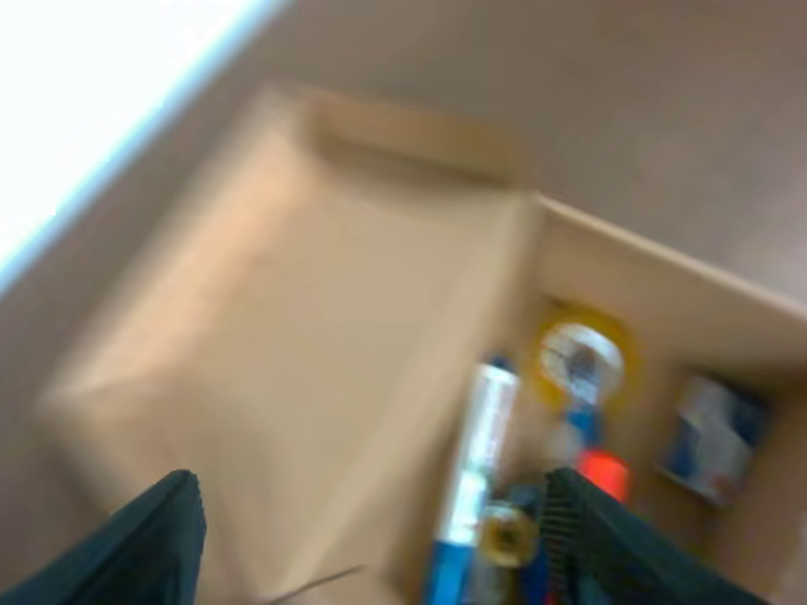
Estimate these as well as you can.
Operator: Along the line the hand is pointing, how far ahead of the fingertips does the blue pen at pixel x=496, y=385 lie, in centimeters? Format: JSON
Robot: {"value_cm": 17.7}
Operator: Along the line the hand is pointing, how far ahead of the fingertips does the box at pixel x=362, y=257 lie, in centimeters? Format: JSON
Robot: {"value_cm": 17.7}
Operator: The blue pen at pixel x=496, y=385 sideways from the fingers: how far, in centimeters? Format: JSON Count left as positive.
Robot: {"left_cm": -6.4}
